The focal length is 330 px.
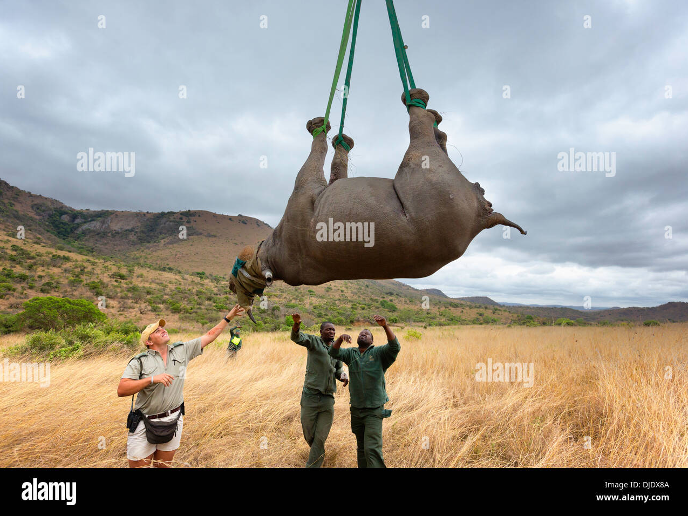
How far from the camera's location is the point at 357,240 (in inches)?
79.9

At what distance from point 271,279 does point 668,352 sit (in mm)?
9643

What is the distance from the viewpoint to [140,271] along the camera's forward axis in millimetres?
40988

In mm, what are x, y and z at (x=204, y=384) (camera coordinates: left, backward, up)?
(3765, -8807, -3393)

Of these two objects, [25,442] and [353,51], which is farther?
[25,442]

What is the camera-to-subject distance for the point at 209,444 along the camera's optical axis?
19.8 feet

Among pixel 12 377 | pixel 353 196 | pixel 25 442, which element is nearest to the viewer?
pixel 353 196

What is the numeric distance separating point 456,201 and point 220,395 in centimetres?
818

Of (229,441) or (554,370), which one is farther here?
(554,370)

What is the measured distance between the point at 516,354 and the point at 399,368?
12.1 feet

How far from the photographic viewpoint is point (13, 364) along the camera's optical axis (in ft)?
28.2

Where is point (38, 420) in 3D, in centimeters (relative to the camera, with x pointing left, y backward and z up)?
(538, -577, -286)

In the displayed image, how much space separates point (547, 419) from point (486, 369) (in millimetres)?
3099

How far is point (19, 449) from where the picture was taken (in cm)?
510

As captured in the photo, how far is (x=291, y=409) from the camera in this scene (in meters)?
7.70

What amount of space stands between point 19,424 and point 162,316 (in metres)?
22.3

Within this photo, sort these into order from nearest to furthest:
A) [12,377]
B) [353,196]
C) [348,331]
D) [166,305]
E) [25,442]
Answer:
[353,196], [25,442], [12,377], [348,331], [166,305]

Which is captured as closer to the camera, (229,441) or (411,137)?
(411,137)

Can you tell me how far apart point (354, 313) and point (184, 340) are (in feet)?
50.5

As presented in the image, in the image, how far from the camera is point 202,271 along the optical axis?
180 feet

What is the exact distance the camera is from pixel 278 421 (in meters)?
7.16

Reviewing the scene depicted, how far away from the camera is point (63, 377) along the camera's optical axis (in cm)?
789

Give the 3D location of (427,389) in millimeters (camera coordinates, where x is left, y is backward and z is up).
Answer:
(-2192, -8531, -3452)
